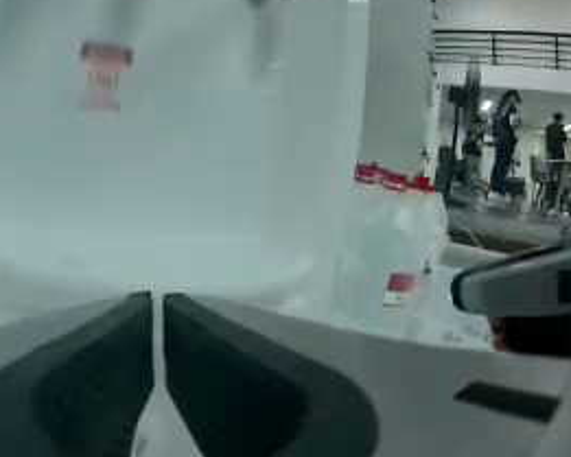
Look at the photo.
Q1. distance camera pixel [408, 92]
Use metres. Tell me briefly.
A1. About 1.532 m from the camera.

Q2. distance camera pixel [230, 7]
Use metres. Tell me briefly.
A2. About 0.205 m from the camera.

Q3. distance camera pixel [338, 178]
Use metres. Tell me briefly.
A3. About 0.268 m from the camera.

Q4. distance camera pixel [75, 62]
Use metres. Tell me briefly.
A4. About 0.154 m from the camera.

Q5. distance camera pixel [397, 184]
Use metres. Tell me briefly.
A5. About 1.022 m from the camera.

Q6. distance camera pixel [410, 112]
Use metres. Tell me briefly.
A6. About 1.546 m from the camera.

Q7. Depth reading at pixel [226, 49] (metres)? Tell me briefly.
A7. Roughly 0.212 m from the viewpoint.

